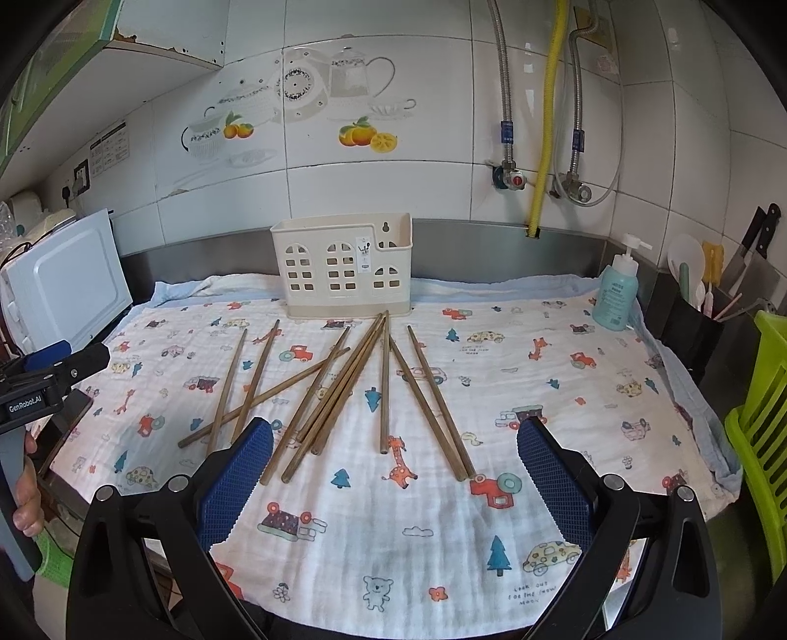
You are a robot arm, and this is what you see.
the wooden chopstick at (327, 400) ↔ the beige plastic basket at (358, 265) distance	191 mm
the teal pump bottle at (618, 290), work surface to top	149 mm
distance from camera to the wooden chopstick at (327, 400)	304 mm
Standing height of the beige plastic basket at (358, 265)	139 mm
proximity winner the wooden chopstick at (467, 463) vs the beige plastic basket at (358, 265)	The wooden chopstick
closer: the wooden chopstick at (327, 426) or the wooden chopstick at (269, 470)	The wooden chopstick at (269, 470)
